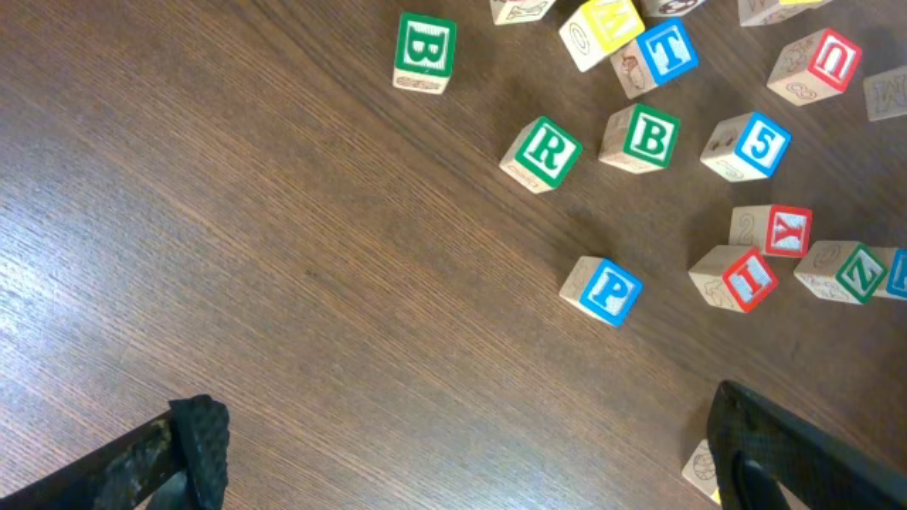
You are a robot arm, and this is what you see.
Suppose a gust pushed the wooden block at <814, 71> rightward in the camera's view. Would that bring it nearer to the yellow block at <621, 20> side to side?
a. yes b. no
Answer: b
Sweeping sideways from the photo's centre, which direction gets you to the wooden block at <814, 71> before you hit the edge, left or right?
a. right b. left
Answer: a
